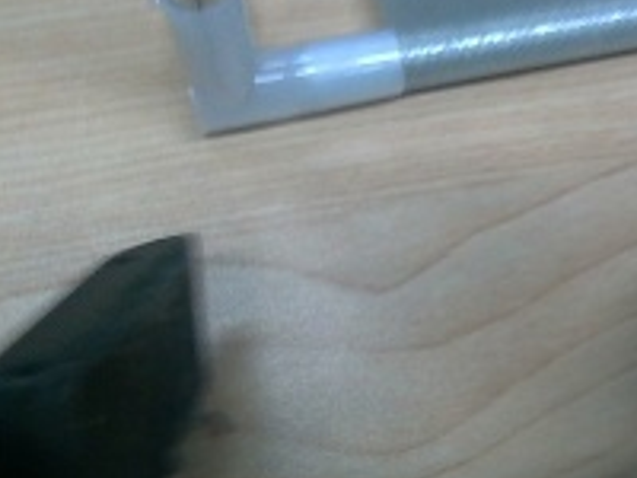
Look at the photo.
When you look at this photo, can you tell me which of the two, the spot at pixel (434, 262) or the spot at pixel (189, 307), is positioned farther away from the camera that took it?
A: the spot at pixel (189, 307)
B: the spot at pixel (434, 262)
B
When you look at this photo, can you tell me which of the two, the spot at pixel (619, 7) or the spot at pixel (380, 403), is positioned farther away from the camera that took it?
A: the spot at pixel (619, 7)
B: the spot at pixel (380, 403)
A
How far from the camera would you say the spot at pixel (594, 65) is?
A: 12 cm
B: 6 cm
A
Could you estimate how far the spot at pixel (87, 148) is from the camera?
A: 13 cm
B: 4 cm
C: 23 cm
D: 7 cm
A
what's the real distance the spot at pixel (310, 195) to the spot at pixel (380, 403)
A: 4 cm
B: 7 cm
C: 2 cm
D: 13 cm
A
